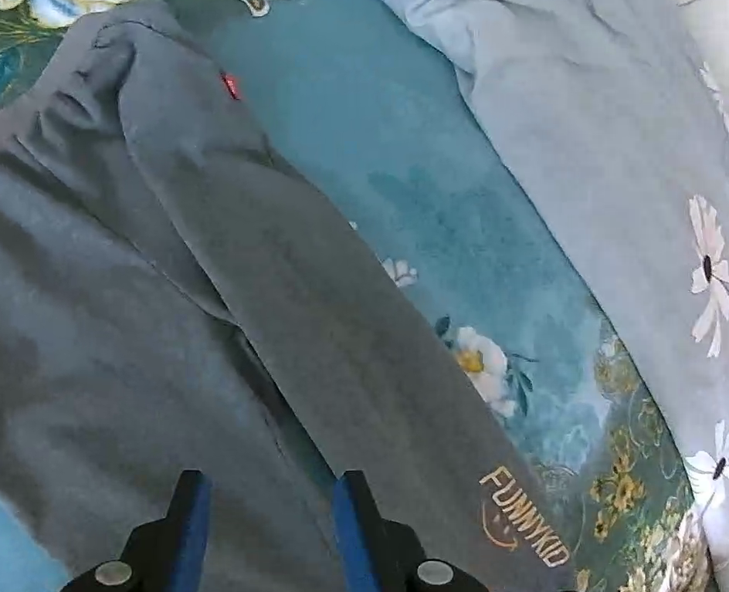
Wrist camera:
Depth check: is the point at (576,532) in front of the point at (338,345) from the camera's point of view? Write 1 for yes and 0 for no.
0
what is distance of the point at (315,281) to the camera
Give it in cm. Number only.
33.8
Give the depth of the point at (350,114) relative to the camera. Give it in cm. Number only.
39.0
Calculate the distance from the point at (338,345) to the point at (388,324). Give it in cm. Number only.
5.0
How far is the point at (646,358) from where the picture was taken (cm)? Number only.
52.4
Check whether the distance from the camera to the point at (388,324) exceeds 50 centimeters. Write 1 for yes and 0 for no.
0
